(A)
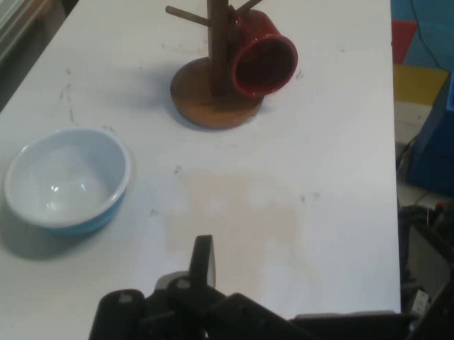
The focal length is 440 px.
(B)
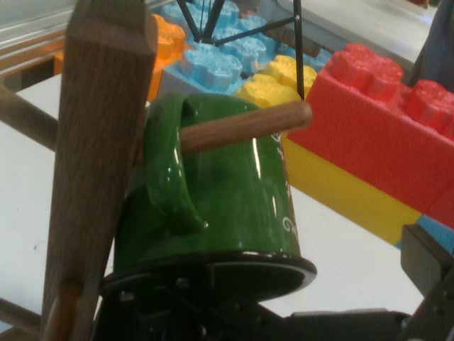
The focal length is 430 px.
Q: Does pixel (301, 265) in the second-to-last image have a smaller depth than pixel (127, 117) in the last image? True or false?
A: False
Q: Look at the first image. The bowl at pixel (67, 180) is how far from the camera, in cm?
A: 58.6 cm
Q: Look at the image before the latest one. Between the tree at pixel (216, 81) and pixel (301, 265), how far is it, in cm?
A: 29.7 cm
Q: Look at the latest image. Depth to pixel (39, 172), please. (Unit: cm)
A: 48.0 cm
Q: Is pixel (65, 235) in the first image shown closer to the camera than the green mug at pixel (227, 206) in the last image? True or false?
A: False
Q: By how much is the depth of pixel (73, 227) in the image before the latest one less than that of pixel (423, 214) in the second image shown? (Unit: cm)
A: 32.9 cm
